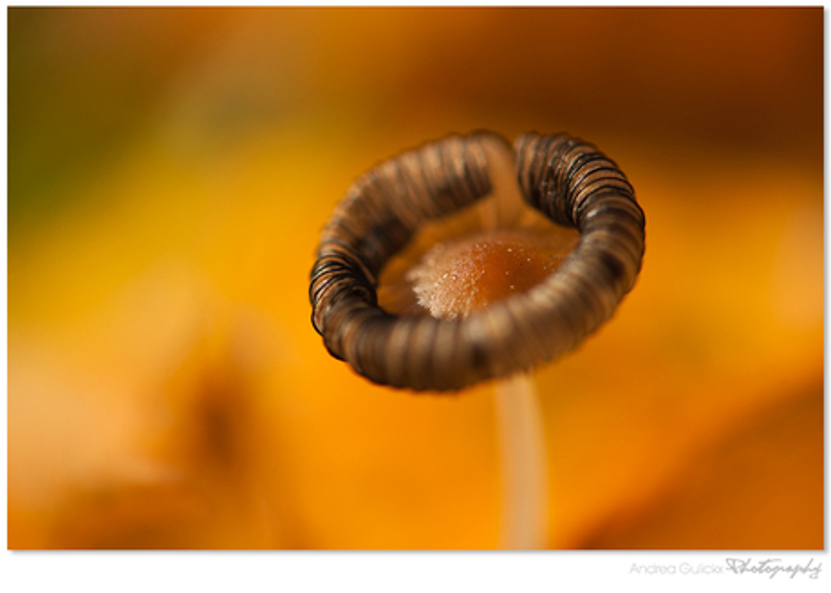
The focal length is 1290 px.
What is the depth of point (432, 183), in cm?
5.8
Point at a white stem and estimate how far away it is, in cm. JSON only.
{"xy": [522, 463], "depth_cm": 6.2}
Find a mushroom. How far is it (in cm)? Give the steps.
Position in the image: (479, 277)
Opposite edges: (508, 545), (522, 136)
Size in the image = √((522 - 508)² + (545 - 136)²) = 409 px
Actual size ≈ 1.7 cm
Distance = focal length × actual size / size in the image = 1290 × 1.7 / 409 = 5.4 cm
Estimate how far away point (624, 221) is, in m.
0.05
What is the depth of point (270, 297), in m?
0.07
